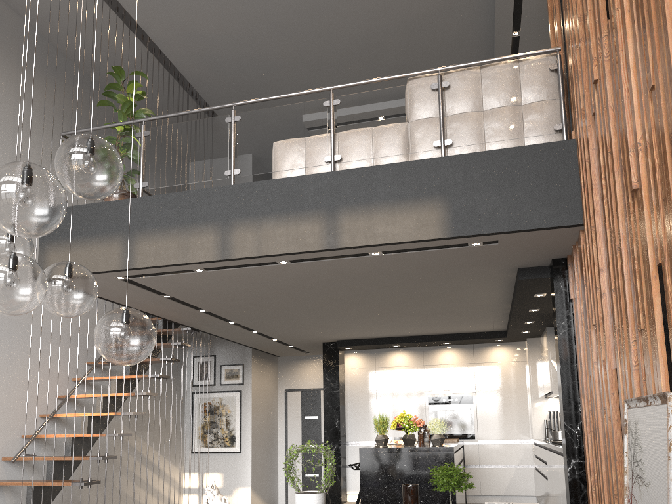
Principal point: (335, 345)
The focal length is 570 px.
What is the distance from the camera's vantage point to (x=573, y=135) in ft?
13.1

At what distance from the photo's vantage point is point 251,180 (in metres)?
9.70

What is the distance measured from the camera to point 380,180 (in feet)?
13.8

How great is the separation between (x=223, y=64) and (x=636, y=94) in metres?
6.11

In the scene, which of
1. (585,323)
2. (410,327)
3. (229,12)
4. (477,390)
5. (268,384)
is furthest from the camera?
(268,384)

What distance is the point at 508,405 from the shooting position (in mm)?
8278

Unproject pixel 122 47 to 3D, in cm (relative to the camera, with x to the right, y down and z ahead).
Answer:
(-238, -331, 639)

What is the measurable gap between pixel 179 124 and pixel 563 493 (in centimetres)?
448

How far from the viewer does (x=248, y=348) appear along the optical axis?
9290 millimetres

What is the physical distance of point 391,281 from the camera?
17.1 ft

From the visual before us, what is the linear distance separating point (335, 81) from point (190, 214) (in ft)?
13.7

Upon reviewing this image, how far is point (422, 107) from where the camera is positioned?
427 cm

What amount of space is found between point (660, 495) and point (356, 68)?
22.2 ft

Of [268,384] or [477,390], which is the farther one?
[268,384]

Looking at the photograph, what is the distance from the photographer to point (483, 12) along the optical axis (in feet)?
21.2

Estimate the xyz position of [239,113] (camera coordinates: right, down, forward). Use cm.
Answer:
(-79, -188, 467)

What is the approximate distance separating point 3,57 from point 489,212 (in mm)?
5549

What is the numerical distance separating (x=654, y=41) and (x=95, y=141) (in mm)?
2094

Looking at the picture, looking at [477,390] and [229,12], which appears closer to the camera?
[229,12]

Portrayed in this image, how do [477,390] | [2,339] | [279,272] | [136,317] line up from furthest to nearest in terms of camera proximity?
[477,390] > [2,339] > [279,272] > [136,317]

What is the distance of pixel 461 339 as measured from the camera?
320 inches

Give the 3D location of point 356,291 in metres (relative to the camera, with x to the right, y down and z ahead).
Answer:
(0.19, -0.52, 5.56)

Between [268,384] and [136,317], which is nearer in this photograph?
[136,317]
